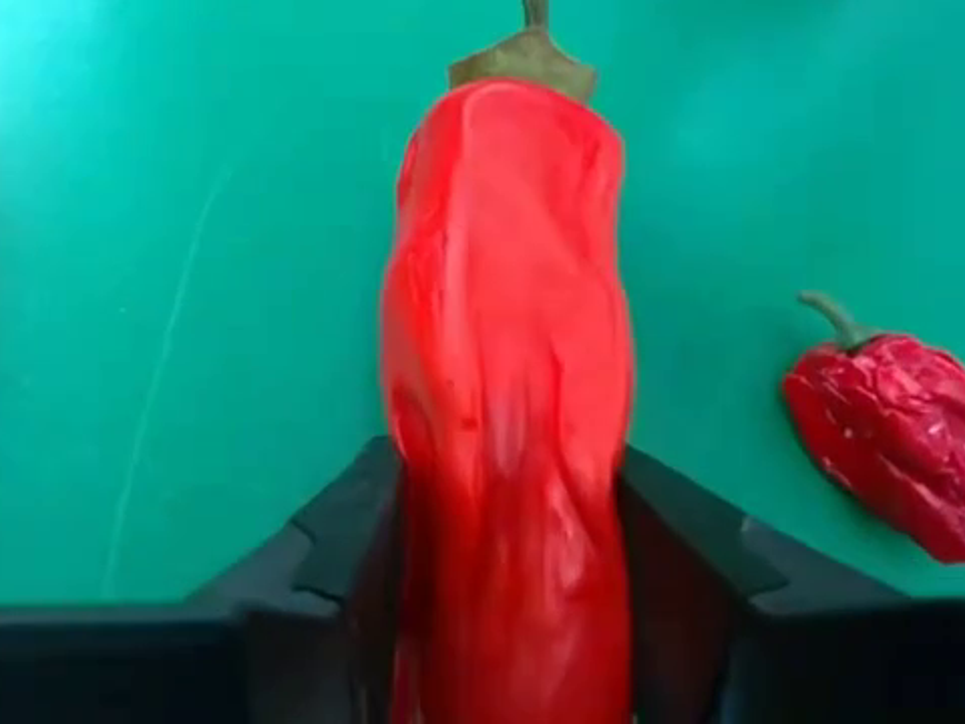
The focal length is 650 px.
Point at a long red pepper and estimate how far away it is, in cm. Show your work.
Location: (511, 383)
Endpoints: (387, 402), (630, 402)
Span in pixels = 630 - 387 = 243 px
Real span: about 3.4 cm
Distance from the camera = focal length * real span / span in pixels = 650 * 3.4 / 243 = 9.1 cm
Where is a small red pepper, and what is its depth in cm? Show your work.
Location: (907, 437)
Endpoints: (853, 495), (952, 356)
Span in pixels = sqrt((952 - 853)^2 + (495 - 356)^2) = 171 px
Real span: about 2.9 cm
Distance from the camera = focal length * real span / span in pixels = 650 * 2.9 / 171 = 11.0 cm
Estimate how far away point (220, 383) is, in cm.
11.4
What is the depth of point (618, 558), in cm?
8.4
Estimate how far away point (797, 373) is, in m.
0.119
